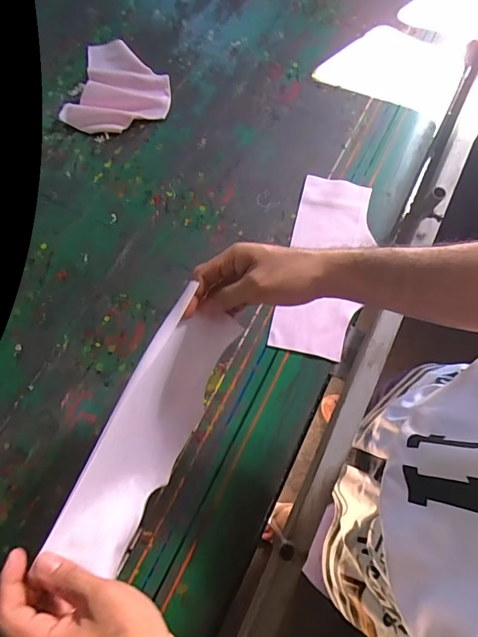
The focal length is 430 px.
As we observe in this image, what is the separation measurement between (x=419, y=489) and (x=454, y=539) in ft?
0.162

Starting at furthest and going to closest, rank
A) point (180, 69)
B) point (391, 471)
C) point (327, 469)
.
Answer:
point (180, 69) → point (327, 469) → point (391, 471)

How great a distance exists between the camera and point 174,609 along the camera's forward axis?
46.2cm

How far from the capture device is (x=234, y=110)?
70.4cm

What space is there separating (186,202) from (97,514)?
44.2cm

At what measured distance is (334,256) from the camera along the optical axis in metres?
0.416

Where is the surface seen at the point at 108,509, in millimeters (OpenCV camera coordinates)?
(-119, 175, 389)

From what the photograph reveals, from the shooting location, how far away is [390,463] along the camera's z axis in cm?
40.4

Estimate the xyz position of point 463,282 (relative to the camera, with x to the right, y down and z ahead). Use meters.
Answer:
(0.215, -0.034, 0.407)

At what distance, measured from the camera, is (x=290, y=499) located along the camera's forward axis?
127.0cm

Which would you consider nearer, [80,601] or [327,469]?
[80,601]

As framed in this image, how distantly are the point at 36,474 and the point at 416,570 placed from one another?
418 millimetres

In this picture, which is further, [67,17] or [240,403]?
[67,17]

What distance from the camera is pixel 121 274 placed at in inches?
23.53

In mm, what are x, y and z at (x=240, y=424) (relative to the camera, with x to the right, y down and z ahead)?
(2, 135, 541)

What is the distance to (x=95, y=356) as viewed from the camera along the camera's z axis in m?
0.560

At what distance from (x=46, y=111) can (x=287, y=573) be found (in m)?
0.760

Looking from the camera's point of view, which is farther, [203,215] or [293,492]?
[293,492]

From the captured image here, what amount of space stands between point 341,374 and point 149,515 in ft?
0.985

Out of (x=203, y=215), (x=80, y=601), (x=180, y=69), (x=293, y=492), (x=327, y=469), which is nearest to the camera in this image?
(x=80, y=601)

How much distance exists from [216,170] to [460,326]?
0.425 m

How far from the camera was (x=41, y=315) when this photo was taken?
0.574m

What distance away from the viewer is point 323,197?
2.125ft
